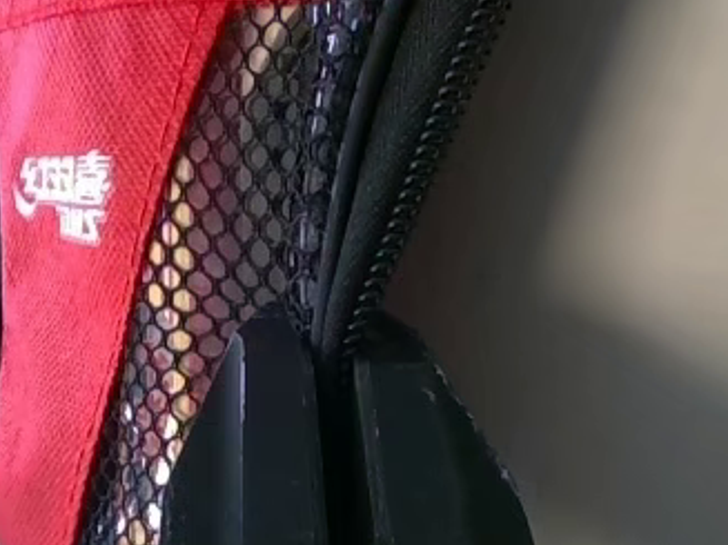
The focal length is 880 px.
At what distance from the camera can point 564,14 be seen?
0.363 ft

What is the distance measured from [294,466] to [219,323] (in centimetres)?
4.3

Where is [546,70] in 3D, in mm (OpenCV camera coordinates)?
(22, -25, 113)

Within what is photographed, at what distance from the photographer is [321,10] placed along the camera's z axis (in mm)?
111

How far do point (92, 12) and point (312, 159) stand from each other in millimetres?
56

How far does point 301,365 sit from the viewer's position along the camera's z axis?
0.339ft

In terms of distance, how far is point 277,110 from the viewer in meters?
0.118

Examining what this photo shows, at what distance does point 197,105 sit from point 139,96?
0.013m

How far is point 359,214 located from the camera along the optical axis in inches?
4.02

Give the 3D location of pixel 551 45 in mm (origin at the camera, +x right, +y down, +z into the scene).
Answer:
(23, -28, 112)

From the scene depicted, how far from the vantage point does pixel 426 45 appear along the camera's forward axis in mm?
97

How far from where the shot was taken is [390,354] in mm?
105

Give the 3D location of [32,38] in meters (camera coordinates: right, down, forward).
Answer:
(-0.059, -0.042, 0.151)

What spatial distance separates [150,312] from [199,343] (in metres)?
0.011

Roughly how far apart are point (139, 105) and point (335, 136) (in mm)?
42

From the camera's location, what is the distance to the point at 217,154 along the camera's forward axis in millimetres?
124

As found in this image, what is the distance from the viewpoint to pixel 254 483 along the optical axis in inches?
3.35
